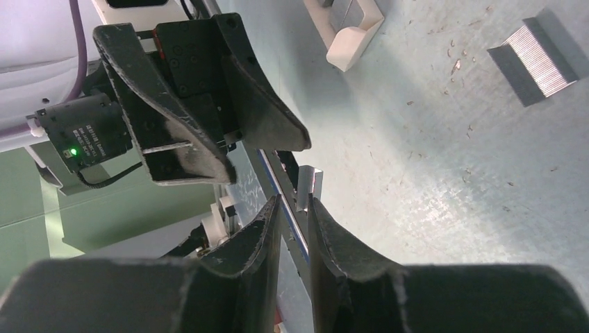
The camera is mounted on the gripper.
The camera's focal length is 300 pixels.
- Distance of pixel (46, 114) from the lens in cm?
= 23.1
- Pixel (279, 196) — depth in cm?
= 13.9
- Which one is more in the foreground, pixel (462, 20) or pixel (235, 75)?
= pixel (462, 20)
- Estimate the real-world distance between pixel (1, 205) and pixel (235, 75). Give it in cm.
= 200.8
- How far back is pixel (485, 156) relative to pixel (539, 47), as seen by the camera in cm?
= 2.6
